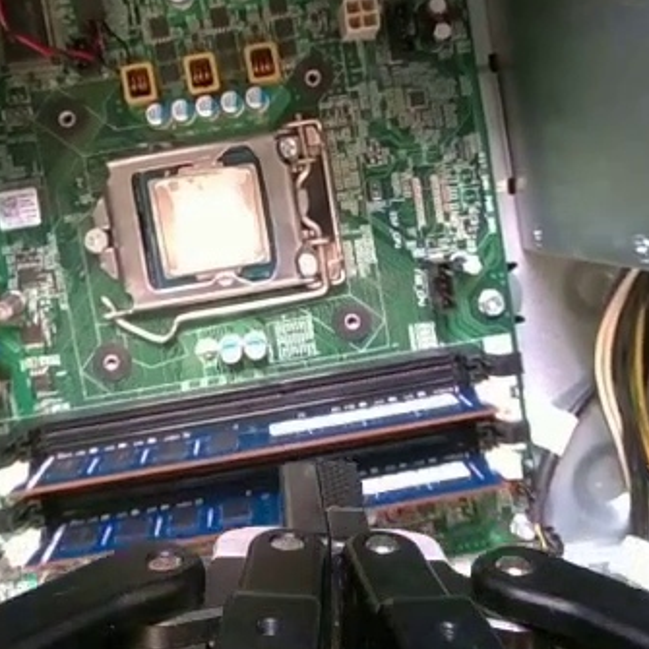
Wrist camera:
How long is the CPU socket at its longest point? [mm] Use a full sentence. The overall length of the CPU socket works out to 73 mm.
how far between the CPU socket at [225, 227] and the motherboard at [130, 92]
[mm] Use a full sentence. A straight line from the CPU socket at [225, 227] to the motherboard at [130, 92] would be 49 mm long.
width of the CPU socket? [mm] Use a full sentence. A grasp on the CPU socket requires a jaw opening of about 51 mm.
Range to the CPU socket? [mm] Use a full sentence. The camera is separated from the CPU socket by 230 mm.
